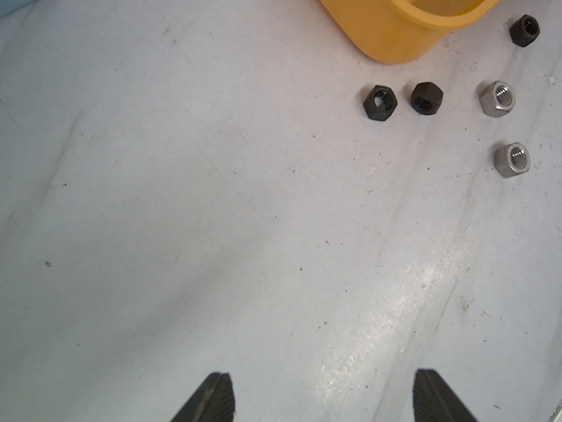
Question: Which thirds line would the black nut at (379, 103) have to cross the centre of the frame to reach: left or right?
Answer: Left.

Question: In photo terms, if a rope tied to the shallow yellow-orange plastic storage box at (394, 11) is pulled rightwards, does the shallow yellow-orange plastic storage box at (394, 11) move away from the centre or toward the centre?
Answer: Away from the centre.

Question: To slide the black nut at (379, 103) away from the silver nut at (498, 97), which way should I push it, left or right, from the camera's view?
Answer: Left.

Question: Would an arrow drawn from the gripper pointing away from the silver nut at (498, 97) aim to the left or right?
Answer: Left.

